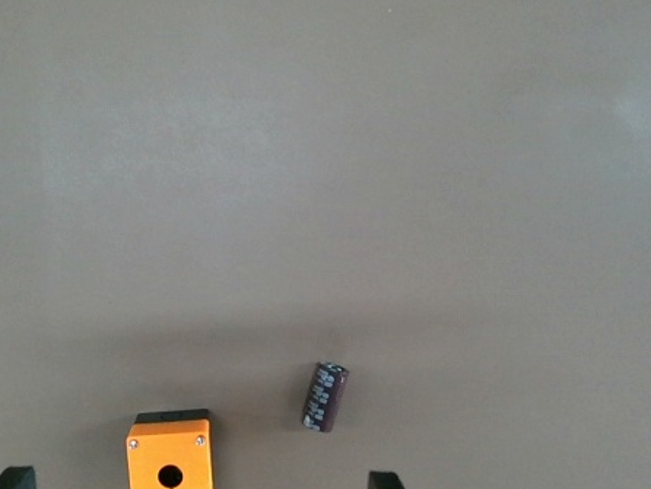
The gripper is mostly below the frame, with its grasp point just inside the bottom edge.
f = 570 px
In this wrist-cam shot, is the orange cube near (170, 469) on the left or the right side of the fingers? Left.
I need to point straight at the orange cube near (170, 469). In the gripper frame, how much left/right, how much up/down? Left 5.3 cm, then down 14.9 cm.
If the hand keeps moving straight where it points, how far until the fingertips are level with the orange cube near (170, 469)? 32.7 cm.
